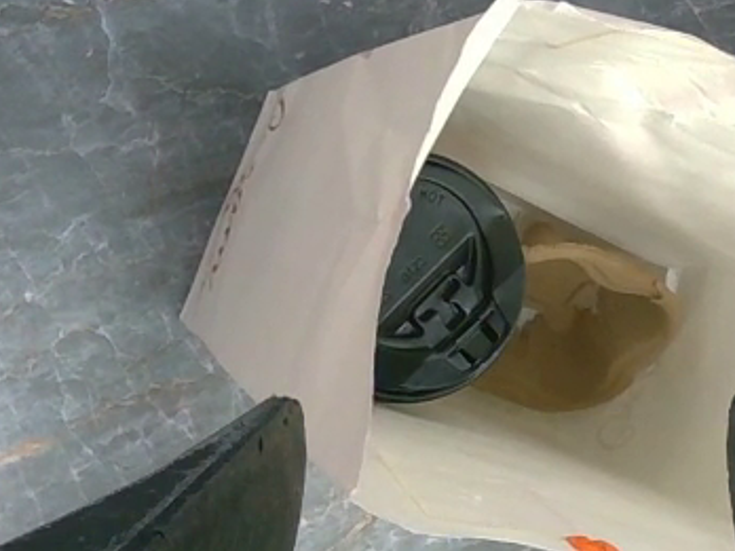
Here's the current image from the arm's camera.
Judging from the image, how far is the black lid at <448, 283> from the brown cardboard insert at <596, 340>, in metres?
Around 0.144 m
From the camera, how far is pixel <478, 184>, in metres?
Around 0.327 m
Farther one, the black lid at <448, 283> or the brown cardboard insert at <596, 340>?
The brown cardboard insert
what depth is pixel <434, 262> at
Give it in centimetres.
Around 32.6 cm
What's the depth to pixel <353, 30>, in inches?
Around 17.5 in
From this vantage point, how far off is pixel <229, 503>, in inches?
Around 4.4 in
